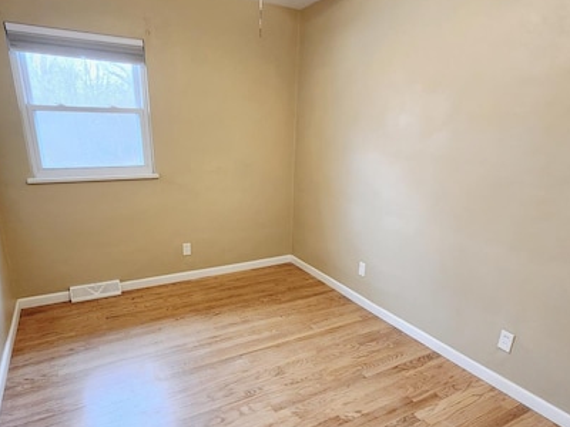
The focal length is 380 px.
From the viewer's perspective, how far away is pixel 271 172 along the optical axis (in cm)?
373

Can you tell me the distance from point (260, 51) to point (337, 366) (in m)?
2.69

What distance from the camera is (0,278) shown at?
7.92ft

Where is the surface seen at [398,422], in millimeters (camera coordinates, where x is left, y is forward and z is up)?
(-570, 1792, -1056)

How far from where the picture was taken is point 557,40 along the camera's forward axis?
179cm

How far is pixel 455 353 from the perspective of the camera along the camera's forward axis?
7.52 ft

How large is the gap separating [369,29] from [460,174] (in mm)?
1283

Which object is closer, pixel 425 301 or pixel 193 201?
pixel 425 301

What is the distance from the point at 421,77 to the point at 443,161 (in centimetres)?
55

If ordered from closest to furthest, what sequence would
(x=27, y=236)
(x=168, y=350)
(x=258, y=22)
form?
(x=168, y=350) < (x=27, y=236) < (x=258, y=22)

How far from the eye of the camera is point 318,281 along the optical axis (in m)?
3.57

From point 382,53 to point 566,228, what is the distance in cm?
164

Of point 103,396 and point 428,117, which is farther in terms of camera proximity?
point 428,117

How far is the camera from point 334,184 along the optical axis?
3.32m

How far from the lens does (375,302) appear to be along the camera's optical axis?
2.93 m

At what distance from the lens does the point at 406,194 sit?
261 centimetres

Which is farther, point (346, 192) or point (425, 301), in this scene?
point (346, 192)

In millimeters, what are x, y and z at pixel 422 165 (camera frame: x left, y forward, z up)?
(-887, 2479, 291)

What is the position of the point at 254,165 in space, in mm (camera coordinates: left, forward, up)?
(292, 3626, 428)

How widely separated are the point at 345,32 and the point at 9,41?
2334 mm

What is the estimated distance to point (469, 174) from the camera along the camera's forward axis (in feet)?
7.19

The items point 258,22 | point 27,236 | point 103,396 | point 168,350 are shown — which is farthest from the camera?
point 258,22

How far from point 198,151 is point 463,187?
2.14 metres
